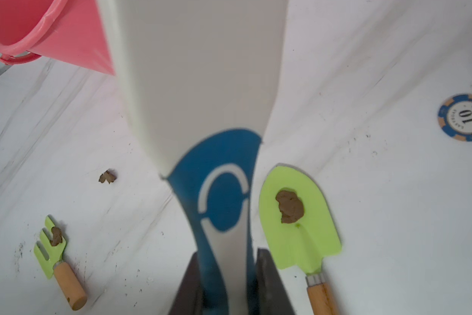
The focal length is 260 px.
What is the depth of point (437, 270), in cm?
22.1
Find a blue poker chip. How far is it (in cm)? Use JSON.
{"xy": [468, 113], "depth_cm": 23.0}
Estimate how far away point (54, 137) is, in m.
0.534
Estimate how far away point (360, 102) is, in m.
0.273
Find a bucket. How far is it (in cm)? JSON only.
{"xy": [24, 5], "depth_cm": 36.9}
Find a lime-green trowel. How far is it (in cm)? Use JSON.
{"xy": [301, 240], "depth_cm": 27.3}
